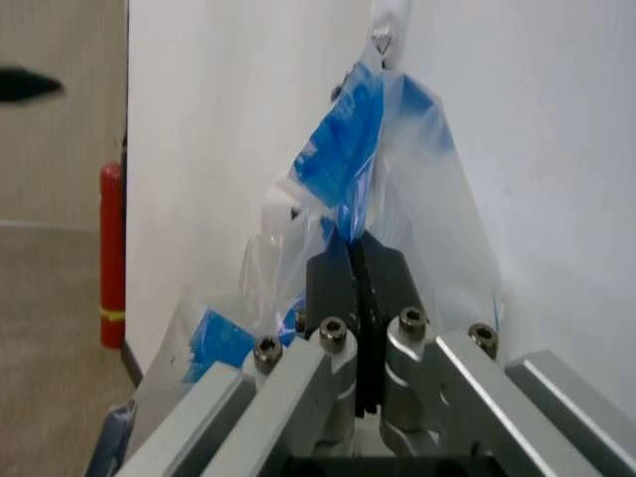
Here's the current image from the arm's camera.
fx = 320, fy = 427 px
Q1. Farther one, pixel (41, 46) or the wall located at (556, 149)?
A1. pixel (41, 46)

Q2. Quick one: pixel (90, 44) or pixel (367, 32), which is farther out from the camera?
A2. pixel (90, 44)

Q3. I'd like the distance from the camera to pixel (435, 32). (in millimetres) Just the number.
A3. 267

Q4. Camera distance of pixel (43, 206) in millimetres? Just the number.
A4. 1714

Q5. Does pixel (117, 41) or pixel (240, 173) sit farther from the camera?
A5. pixel (117, 41)

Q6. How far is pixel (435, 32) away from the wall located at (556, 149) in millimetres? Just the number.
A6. 117

